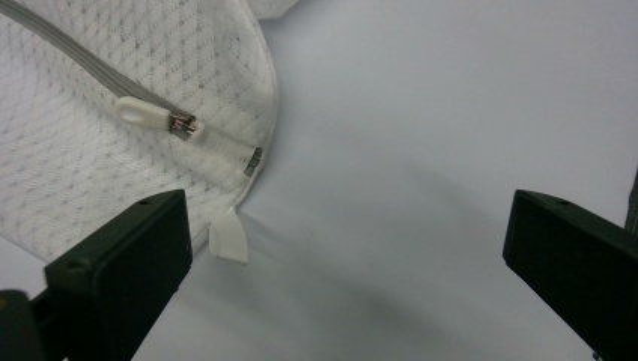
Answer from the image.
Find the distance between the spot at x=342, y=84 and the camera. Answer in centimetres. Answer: 16.2 centimetres
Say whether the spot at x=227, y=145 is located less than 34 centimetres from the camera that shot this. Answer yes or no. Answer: yes
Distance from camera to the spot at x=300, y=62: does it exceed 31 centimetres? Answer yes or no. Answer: no
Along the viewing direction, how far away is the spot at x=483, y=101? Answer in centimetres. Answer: 16.5 centimetres
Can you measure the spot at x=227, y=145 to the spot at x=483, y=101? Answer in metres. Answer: 0.129 metres
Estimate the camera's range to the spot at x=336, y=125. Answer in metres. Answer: 0.157 metres
